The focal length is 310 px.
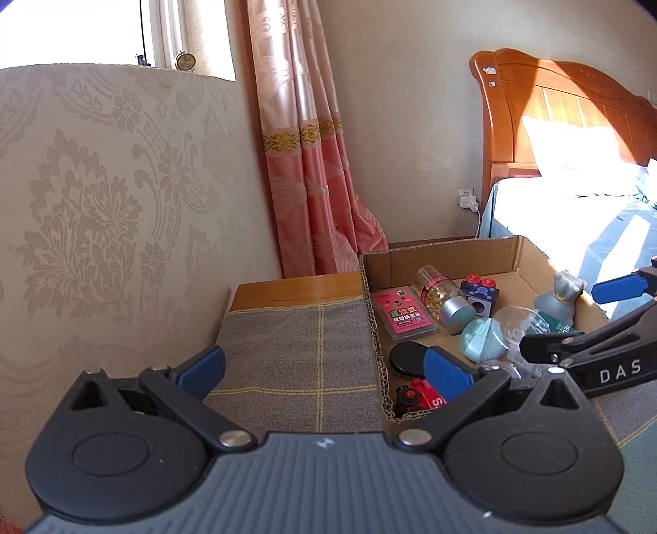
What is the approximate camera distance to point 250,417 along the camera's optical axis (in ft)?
0.923

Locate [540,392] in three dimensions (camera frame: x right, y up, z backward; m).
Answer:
(0.063, -0.034, -0.069)

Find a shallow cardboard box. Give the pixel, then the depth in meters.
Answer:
(451, 250), 0.400 meters

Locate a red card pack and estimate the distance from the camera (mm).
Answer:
(404,316), 356 mm

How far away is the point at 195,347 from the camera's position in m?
0.354

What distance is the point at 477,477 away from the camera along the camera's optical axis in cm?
4.4

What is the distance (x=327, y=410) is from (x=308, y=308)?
0.168 metres

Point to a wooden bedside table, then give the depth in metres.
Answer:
[295,287], 0.482 metres

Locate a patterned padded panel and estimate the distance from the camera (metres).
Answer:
[102, 205], 0.202 metres

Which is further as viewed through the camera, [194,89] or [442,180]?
[442,180]

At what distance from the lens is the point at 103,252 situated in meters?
0.202

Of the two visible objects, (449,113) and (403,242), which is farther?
(403,242)

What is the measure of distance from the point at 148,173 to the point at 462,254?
0.411 m

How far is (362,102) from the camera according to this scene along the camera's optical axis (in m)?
1.203

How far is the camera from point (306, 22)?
0.685 m

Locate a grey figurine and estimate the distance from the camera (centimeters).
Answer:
(563, 294), 25.8 centimeters

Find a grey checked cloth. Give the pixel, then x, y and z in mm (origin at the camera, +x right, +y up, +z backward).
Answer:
(295, 357), at (-34, -95, -352)

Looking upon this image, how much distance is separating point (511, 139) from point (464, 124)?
0.253 metres

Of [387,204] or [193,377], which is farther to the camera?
[387,204]

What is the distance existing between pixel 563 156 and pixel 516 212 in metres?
0.460

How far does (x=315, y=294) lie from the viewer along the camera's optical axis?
1.513 ft

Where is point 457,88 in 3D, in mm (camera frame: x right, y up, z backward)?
(627, 889, -1152)

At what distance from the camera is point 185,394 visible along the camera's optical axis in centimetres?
7.6
